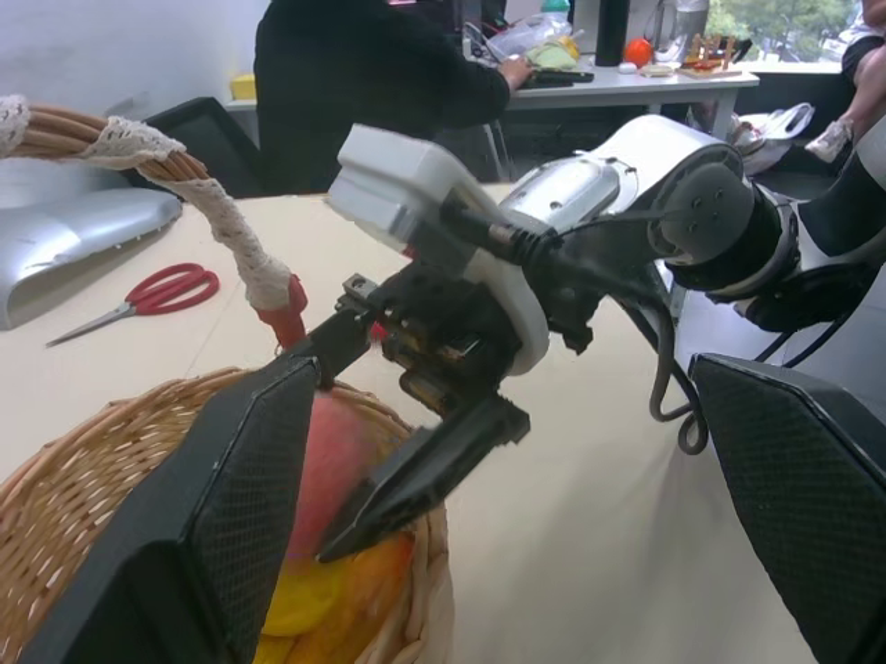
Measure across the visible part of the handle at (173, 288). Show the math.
Real size ~ 9.3 cm
Opposite edges: (130, 303), (215, 275)
Apparent size = sqrt((215 - 130)**2 + (303 - 275)**2) = 89 px
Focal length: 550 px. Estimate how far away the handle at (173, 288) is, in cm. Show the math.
Depth = focal length * real size / apparent size = 550 * 9.3 / 89 = 57.5 cm
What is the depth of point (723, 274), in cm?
29.6
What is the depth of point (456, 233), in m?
0.156
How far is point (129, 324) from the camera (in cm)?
56.1
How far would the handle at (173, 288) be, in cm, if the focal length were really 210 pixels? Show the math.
Depth = focal length * real size / apparent size = 210 * 9.3 / 89 = 21.9 cm
